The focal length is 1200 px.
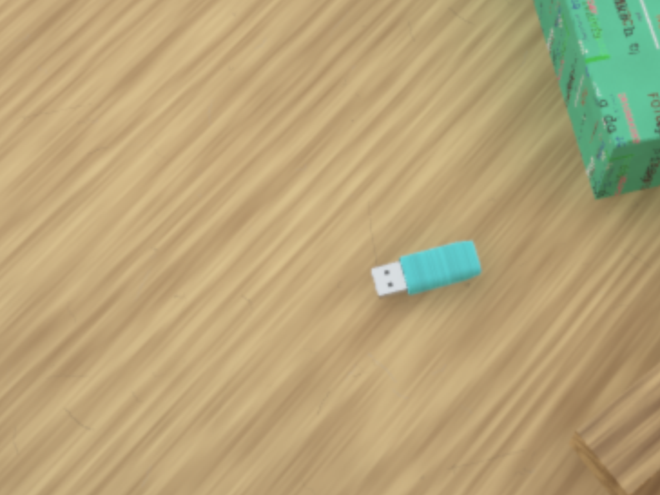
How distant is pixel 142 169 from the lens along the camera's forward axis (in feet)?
1.682

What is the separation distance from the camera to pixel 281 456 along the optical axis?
467 millimetres

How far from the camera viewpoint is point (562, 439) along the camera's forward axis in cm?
46.1

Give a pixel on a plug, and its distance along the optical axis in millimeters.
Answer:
(427, 269), 478 millimeters

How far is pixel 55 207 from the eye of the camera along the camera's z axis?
50.9 cm

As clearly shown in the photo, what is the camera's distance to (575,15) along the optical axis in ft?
1.529
